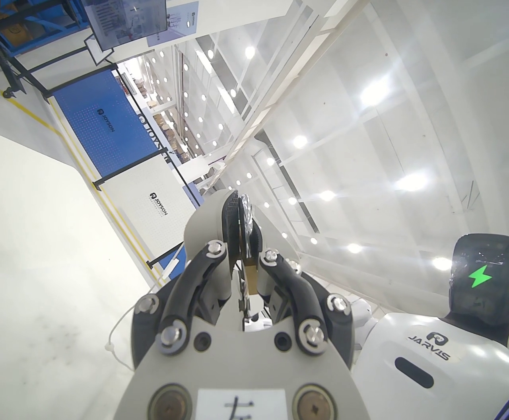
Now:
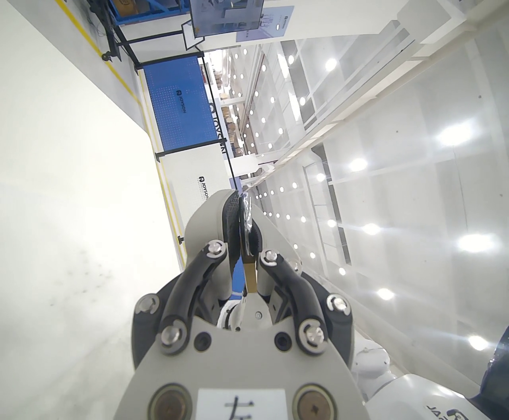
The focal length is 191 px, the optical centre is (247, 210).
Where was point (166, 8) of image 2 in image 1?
[63, 26]
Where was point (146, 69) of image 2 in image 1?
[57, 94]
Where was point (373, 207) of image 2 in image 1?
[322, 176]
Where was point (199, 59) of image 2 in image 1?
[113, 71]
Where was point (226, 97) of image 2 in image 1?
[155, 104]
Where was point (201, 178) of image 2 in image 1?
[152, 194]
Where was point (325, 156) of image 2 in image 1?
[269, 141]
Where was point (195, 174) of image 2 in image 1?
[145, 192]
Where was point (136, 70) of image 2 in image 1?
[46, 99]
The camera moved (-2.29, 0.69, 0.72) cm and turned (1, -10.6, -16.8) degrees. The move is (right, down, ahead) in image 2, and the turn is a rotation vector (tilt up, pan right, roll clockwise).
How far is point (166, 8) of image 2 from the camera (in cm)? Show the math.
Same point in image 1: (63, 26)
Lens distortion: too large to triangulate
Depth by eye ≈ 212.9 cm
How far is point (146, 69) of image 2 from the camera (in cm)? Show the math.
Same point in image 1: (57, 94)
Lens distortion: too large to triangulate
Depth by eye ≈ 234.9 cm
